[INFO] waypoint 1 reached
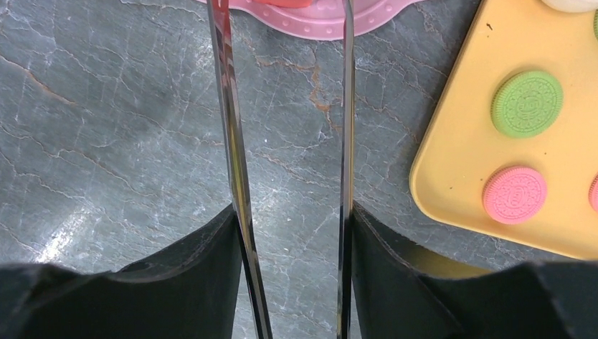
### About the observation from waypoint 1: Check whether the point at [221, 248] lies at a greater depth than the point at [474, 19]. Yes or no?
No

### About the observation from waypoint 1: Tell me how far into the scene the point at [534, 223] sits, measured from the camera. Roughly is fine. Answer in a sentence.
The z-distance from the camera to the point at [534, 223] is 0.24 meters.

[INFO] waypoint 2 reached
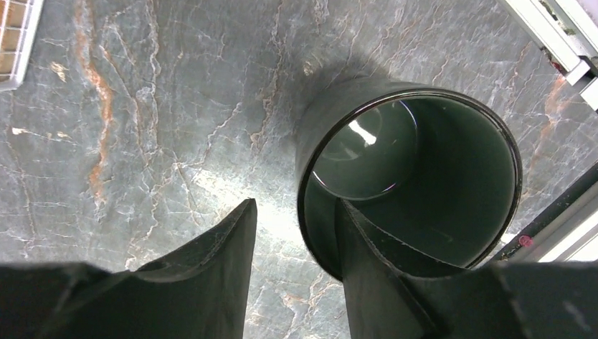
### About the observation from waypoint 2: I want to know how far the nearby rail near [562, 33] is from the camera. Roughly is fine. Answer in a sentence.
Looking through the camera, the nearby rail near [562, 33] is about 0.20 meters away.

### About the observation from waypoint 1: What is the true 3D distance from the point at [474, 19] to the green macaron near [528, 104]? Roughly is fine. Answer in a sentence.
As the crow flies, the point at [474, 19] to the green macaron near [528, 104] is 0.07 meters.

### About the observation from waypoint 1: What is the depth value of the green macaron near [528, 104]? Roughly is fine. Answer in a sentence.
The green macaron near [528, 104] is at a depth of 0.20 meters.

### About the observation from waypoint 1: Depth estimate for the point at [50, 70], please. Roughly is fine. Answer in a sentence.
The distance from the camera to the point at [50, 70] is 0.20 meters.

